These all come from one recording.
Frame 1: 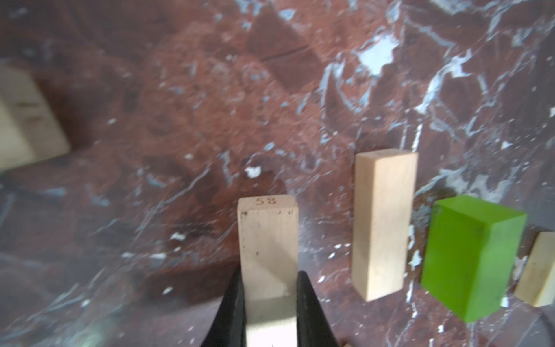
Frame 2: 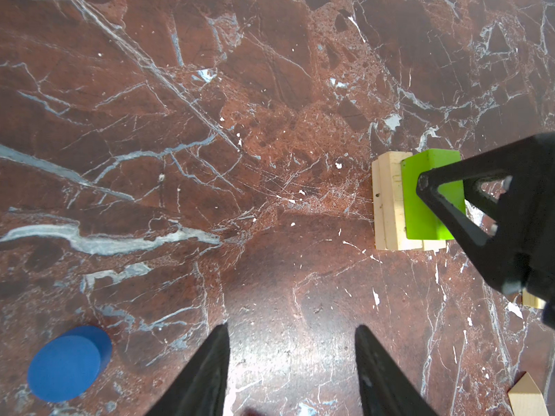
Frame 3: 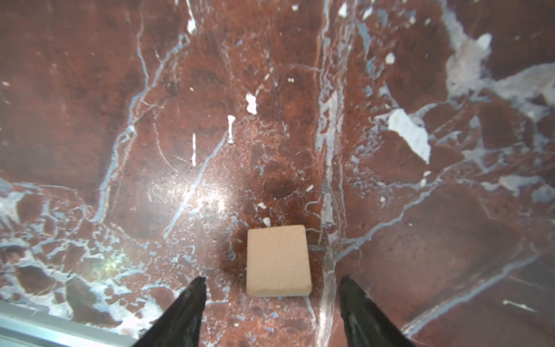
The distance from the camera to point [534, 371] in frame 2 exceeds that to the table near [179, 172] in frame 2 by 7.4 cm.
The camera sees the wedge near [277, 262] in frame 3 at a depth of 9.2 cm.
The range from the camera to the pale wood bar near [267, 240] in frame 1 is 8.1 cm.
